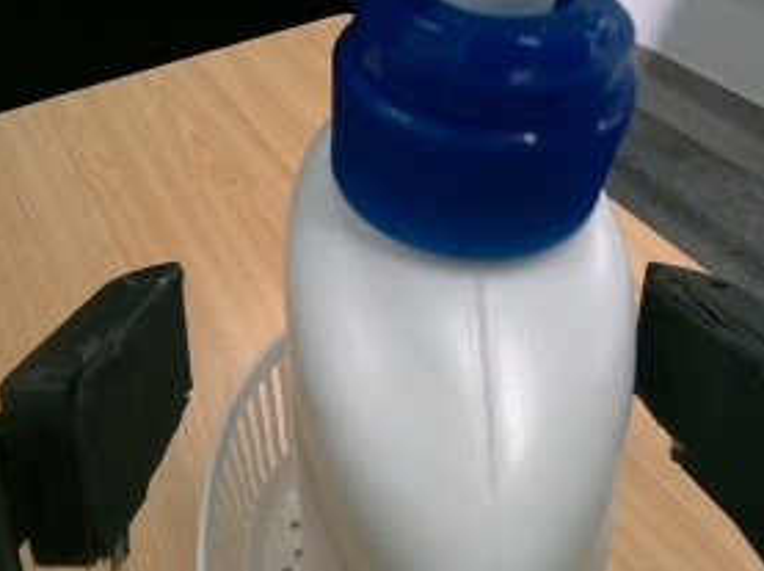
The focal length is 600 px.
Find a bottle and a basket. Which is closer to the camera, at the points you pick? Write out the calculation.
Bottle: at (461, 296), depth ≈ 6.0 cm
Basket: at (249, 508), depth ≈ 22.6 cm
Comparison: 6.0 < 22.6
Closer: bottle
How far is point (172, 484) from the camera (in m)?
0.262
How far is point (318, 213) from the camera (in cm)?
6.7
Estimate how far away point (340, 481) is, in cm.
6.1
